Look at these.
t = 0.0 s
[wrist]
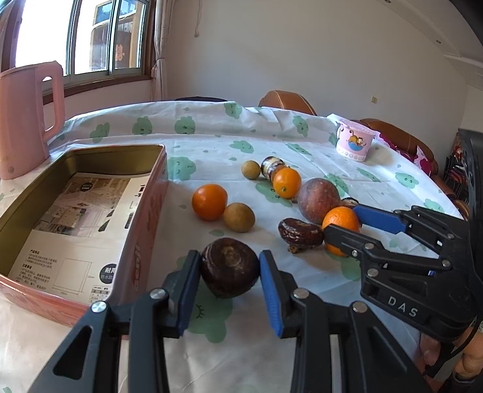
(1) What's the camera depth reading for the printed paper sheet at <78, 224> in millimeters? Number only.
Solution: 151
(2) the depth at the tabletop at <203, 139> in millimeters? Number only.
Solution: 380
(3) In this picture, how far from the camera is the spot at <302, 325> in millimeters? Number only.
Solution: 62
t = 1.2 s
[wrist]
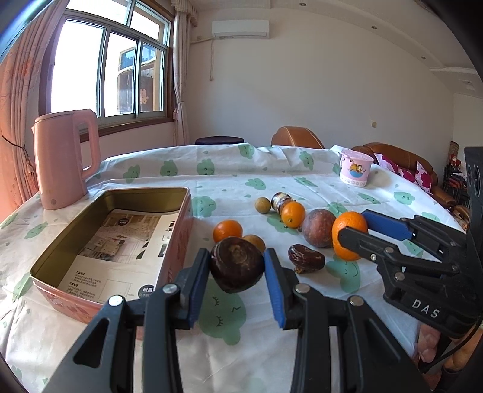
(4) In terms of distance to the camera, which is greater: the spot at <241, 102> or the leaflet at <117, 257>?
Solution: spot at <241, 102>
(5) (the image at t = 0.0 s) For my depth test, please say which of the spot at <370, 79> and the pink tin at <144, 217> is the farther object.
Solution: spot at <370, 79>
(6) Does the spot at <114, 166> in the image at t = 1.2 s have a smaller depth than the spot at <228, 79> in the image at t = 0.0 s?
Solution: Yes.
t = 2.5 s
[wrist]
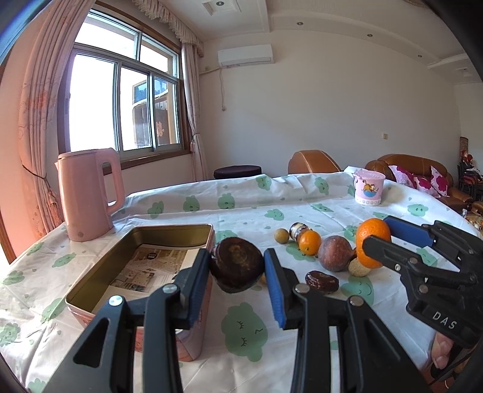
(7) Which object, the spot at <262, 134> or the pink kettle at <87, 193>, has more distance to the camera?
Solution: spot at <262, 134>
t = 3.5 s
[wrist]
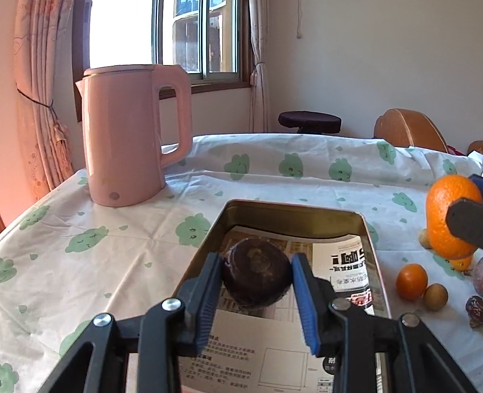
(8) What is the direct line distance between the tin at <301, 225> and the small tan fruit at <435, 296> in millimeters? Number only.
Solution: 166
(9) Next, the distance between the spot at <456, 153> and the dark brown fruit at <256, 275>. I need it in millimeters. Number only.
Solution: 2095
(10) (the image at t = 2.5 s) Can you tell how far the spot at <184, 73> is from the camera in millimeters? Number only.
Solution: 1899
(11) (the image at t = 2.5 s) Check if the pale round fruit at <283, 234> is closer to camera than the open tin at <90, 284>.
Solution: No.
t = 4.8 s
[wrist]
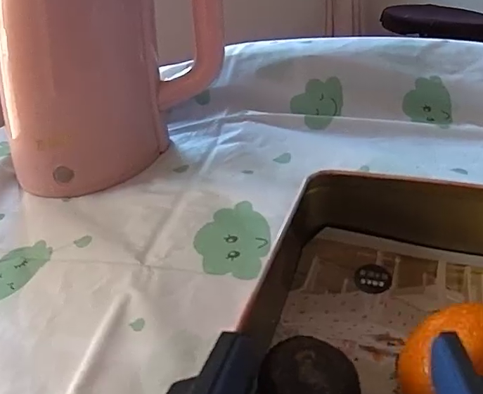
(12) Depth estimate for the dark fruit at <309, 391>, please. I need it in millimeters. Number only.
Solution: 132
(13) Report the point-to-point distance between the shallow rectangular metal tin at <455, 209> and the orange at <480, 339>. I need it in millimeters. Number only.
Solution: 85
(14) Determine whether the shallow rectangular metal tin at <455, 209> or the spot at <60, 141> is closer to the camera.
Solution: shallow rectangular metal tin at <455, 209>
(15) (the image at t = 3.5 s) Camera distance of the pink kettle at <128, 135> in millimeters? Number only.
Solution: 314
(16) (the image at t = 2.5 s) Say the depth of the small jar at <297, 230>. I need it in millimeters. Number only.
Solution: 289
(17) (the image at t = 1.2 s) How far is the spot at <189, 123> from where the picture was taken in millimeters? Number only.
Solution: 2421
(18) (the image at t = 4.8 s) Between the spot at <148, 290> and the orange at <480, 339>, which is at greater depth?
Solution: spot at <148, 290>
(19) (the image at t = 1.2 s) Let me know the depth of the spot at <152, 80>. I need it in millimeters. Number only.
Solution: 1691
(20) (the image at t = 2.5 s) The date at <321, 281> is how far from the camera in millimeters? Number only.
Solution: 174
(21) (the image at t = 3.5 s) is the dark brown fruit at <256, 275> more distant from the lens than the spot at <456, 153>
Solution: No.
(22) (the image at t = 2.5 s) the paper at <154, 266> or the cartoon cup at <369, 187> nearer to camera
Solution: paper
